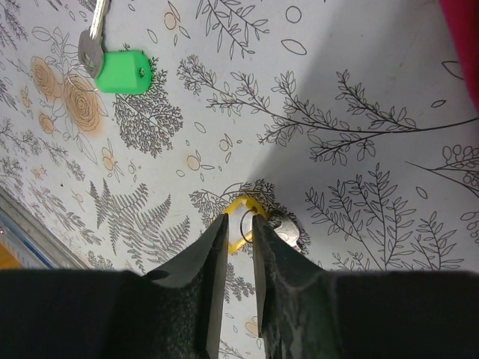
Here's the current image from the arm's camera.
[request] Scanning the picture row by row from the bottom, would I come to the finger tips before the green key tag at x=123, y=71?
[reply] Yes.
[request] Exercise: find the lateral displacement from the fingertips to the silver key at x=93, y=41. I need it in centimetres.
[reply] Left: 8.5 centimetres.
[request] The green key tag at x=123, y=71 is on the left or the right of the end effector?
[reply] Left.
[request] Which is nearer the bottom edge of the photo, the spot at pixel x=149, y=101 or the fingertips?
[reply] The fingertips.
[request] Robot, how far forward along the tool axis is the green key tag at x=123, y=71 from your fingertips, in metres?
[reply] 0.068 metres.
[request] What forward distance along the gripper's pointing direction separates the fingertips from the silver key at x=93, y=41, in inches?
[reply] 3.4 inches.
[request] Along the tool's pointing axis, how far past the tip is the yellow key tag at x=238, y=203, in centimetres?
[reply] 1.1 centimetres.
